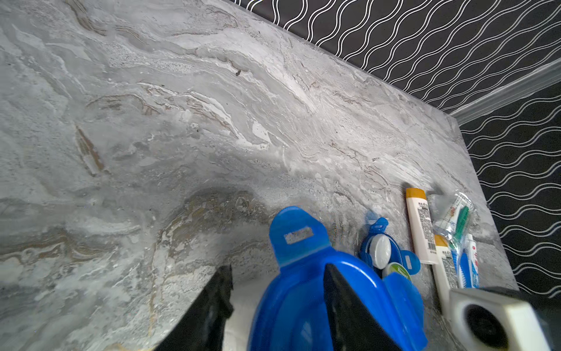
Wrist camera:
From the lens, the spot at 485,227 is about 43 centimeters away.
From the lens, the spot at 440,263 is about 31 centimeters away.
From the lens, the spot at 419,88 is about 49 centimeters away.
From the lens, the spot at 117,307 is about 15 centimeters away.
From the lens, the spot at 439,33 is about 40 centimeters away.
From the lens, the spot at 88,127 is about 18 centimeters away.
